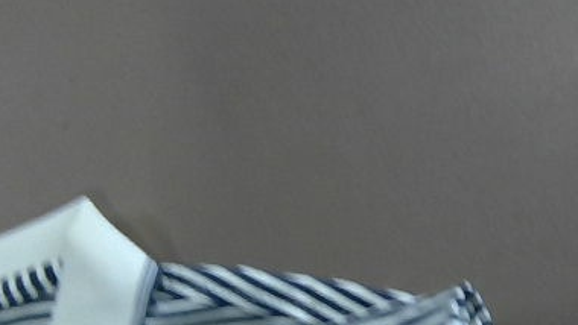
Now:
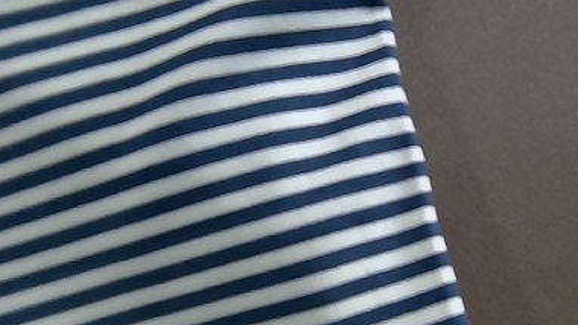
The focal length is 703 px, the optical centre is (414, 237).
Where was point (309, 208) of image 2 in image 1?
out of view
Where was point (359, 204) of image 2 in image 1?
out of view
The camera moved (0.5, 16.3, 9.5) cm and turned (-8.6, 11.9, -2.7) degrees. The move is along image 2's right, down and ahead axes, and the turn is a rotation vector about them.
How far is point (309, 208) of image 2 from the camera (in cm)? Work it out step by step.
In image 1: out of view, so can't triangulate
Depth ≈ 13.1 cm
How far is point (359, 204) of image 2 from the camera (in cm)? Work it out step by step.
In image 1: out of view, so can't triangulate
Depth ≈ 13.3 cm
